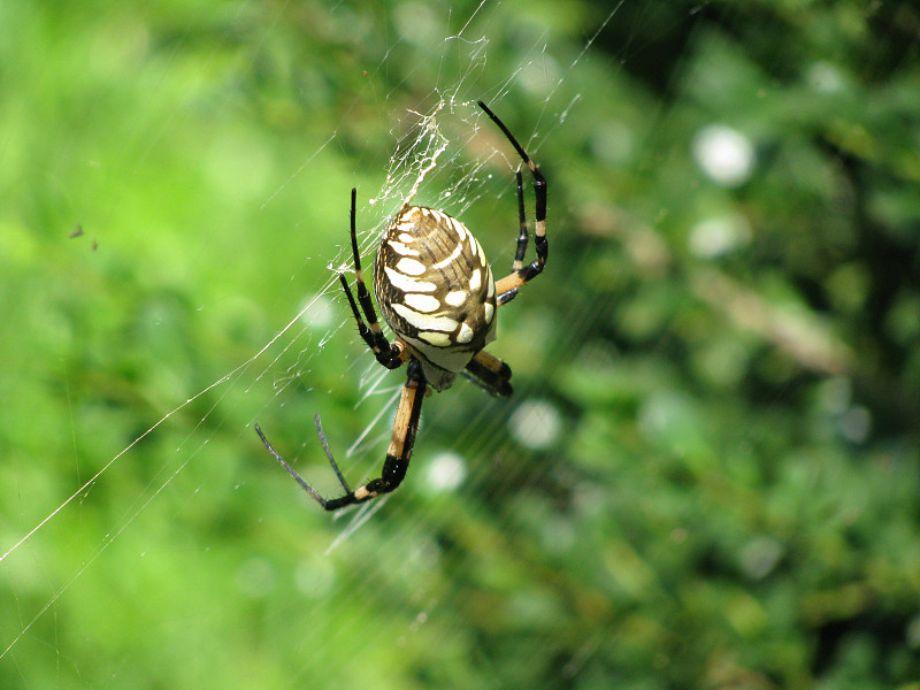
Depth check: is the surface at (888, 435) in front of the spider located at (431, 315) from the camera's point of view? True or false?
False.
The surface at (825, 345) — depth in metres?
0.165m.
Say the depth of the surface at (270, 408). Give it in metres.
0.137m.
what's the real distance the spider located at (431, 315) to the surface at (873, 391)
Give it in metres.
0.070m.
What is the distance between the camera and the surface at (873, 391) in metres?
0.162m.
